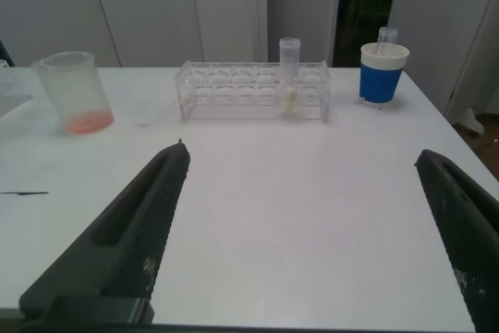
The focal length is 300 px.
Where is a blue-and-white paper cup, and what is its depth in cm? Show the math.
Location: (382, 67)
Edge pixels: (382, 102), (385, 44)
Size in the image = √((385 - 382)² + (102 - 44)²) = 58 px
Actual size ≈ 9.6 cm
Depth = focal length × actual size / size in the image = 300 × 9.6 / 58 = 49.7 cm
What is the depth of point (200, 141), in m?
0.444
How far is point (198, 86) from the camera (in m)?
0.478
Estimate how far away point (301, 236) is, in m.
0.308
